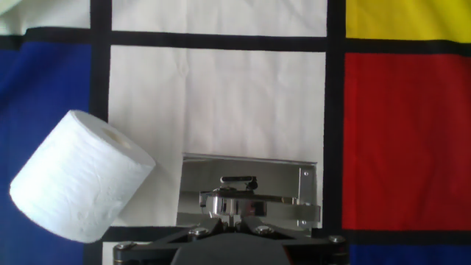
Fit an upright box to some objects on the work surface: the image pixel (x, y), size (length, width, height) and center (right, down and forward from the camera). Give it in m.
1. white toilet paper roll: [73, 186]; [0.110, 0.107, 0.106]; [-0.167, 0.049, 0.393] m

